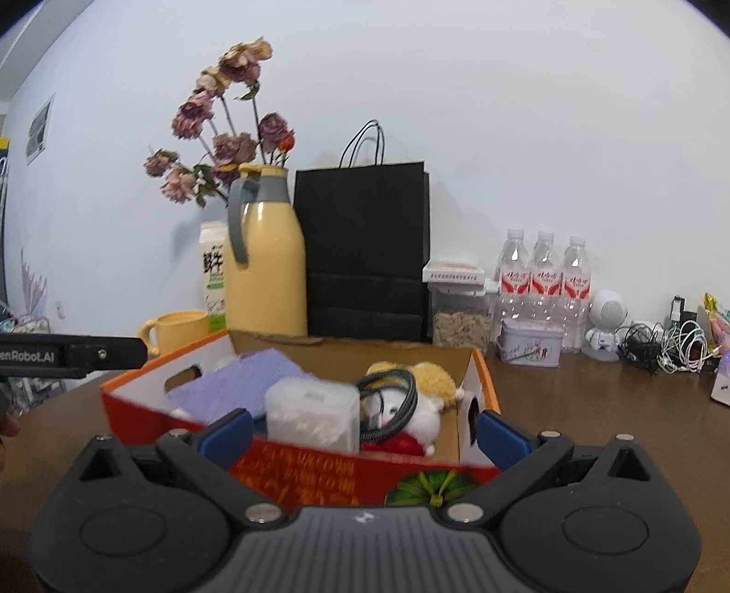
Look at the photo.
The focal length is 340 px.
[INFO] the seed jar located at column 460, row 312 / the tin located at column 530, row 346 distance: 131 millimeters
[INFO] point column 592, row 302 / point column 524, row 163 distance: 301 millimeters
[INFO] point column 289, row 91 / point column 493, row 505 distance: 862 millimeters
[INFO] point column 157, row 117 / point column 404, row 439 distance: 1124 millimeters
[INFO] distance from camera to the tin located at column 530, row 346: 515 millimeters
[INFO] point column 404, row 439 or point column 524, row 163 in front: Point column 404, row 439
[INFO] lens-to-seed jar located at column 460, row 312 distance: 554 millimeters
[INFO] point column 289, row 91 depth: 702 millimeters
